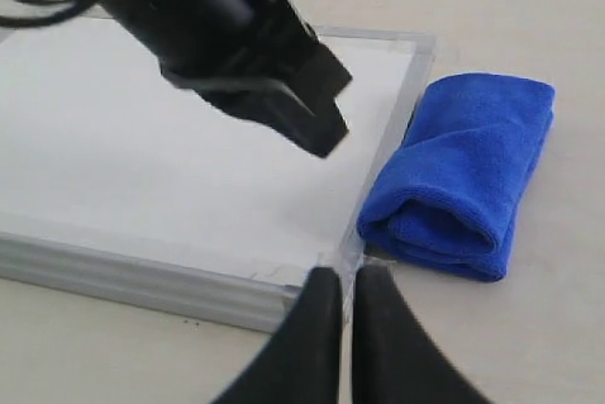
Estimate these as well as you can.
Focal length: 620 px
If the gripper were to line up with the cloth at [467, 176], would it shift left or right? right
Looking at this frame, should the TCP go left to align with the whiteboard at [114, 146]? yes
How far should the end effector advance along its axis to be level with the whiteboard at [114, 146]? 23.6 centimetres
